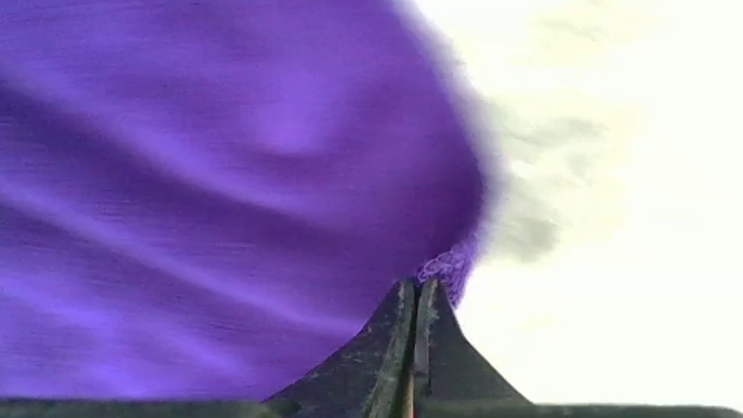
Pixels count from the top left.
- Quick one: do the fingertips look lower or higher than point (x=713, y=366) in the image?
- The fingertips are higher in the image.
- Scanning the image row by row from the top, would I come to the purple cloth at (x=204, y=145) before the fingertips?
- Yes.
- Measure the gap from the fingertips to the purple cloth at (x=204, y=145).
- About 2.6 inches straight-line.
